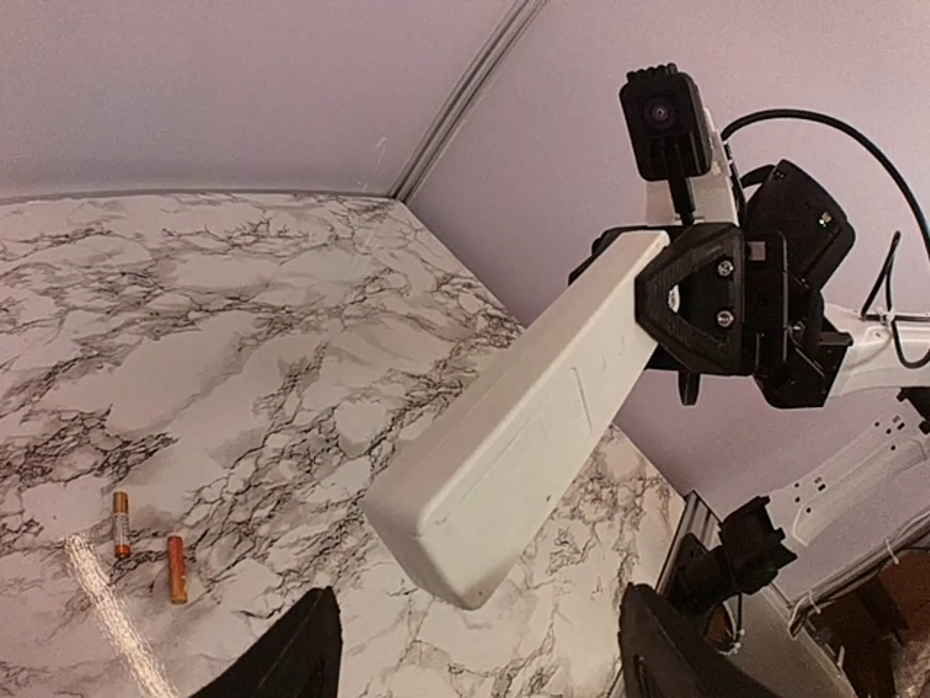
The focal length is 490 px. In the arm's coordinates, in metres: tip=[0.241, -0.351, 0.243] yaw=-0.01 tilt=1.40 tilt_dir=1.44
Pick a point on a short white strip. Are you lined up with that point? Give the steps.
Short white strip: pixel (109, 611)
Spot straight below the gripper: (466, 622)
Offset right in the image ~ -0.099 m
Offset up in the image ~ 0.036 m
Image right, in the arm's axes = (cos(yaw), sin(yaw)) = (cos(-0.01), sin(-0.01)) = (1.000, -0.010)
Image up, in the arm's axes = (-sin(yaw), cos(yaw)) = (0.010, 1.000)
Move = offset right * image right + offset up * image up = -0.099 * (1.000, -0.010) + 0.036 * (0.010, 1.000) = (-0.099, 0.037) m
New position = tip + move = (0.241, -0.351) + (-0.099, 0.037) = (0.142, -0.314) m
Length of the move = sqrt((-0.099)**2 + 0.037**2) = 0.106 m
Lined up (within 0.02 m)? 0.106 >= 0.02, so no
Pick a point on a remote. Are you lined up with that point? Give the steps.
Remote: pixel (531, 422)
Spot straight below the gripper: (466, 622)
Offset right in the image ~ -0.001 m
Offset up in the image ~ 0.036 m
Image right, in the arm's axes = (cos(yaw), sin(yaw)) = (cos(-0.01), sin(-0.01)) = (1.000, -0.010)
Image up, in the arm's axes = (-sin(yaw), cos(yaw)) = (0.010, 1.000)
Move = offset right * image right + offset up * image up = -0.001 * (1.000, -0.010) + 0.036 * (0.010, 1.000) = (-0.001, 0.036) m
New position = tip + move = (0.241, -0.351) + (-0.001, 0.036) = (0.240, -0.315) m
Length of the move = sqrt((-0.001)**2 + 0.036**2) = 0.036 m
Lined up (within 0.02 m)? 0.036 >= 0.02, so no
